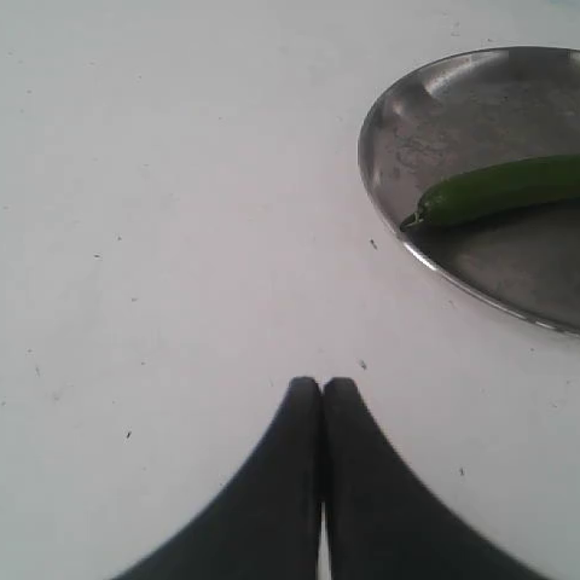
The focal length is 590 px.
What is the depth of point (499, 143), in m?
0.328
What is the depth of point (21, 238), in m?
0.257
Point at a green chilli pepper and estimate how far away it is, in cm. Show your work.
Pixel: (533, 189)
Opposite edges: (521, 159), (529, 206)
Apparent size = sqrt((529 - 521)**2 + (206 - 159)**2) = 48 px
Actual size ~ 2.2 cm
Distance from the camera = focal length * actual size / apparent size = 590 * 2.2 / 48 = 27.0 cm
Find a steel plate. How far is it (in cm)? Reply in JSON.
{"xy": [508, 86], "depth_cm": 36.6}
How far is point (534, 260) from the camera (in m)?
0.263
